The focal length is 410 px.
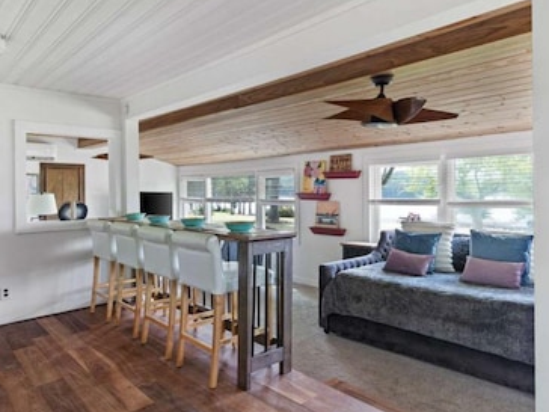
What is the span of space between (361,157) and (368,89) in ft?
7.07

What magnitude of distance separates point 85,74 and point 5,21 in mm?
1109

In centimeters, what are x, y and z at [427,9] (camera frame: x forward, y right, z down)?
(184, 67, -87)

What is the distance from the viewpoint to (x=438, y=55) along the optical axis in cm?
266

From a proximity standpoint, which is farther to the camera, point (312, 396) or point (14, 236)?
point (14, 236)

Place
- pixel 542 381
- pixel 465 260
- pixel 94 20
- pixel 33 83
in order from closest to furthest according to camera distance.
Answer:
pixel 542 381
pixel 94 20
pixel 33 83
pixel 465 260

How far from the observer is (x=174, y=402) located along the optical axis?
2.47 meters

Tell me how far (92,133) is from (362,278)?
3.19m

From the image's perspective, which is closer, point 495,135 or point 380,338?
point 380,338

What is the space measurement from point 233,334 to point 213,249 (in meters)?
0.81

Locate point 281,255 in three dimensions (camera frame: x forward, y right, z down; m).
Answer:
(2.87, 0.03, 0.34)

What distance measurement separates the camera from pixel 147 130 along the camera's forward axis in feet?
18.1

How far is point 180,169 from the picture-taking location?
899cm

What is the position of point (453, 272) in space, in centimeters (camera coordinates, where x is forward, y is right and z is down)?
(453, 186, 69)

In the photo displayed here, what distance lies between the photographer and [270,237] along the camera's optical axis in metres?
2.74

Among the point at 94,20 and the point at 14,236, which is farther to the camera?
the point at 14,236

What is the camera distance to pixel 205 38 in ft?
8.54

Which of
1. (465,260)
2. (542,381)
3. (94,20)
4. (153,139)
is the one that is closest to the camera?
(542,381)

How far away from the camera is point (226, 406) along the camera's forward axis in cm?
245

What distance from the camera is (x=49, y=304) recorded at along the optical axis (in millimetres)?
3978

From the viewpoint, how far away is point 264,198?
7.27m

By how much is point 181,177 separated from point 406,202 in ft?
16.9

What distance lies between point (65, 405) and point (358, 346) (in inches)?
105
